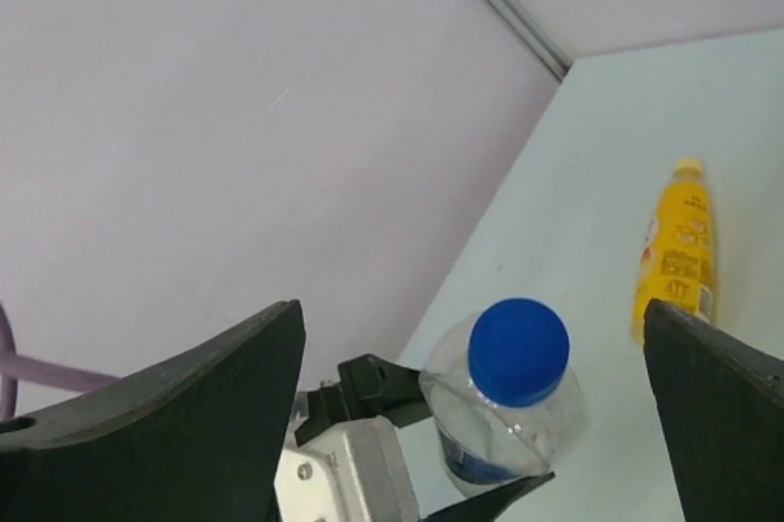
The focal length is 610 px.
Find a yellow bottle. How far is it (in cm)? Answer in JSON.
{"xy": [677, 257], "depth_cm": 54.7}
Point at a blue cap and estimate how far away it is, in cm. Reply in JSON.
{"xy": [519, 339], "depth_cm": 17.8}
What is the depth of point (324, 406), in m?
0.273
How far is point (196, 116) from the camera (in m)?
0.738
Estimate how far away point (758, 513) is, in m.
0.089
